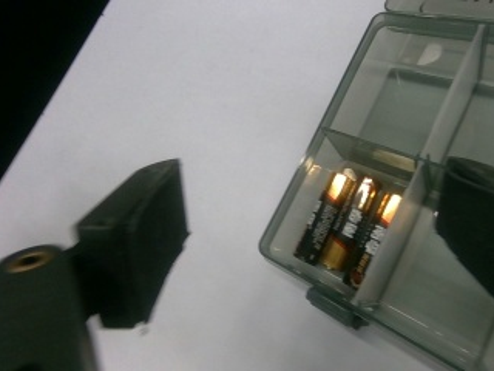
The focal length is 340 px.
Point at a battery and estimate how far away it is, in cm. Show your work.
Position in the image: (340, 186)
Opposite edges: (303, 260), (348, 169)
Size in the image = sqrt((348 - 303)^2 + (260 - 169)^2) = 102 px
Actual size: about 5.4 cm
Depth = focal length * actual size / size in the image = 340 * 5.4 / 102 = 18.0 cm
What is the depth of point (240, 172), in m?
0.220
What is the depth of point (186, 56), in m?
0.282
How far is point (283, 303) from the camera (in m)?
0.181
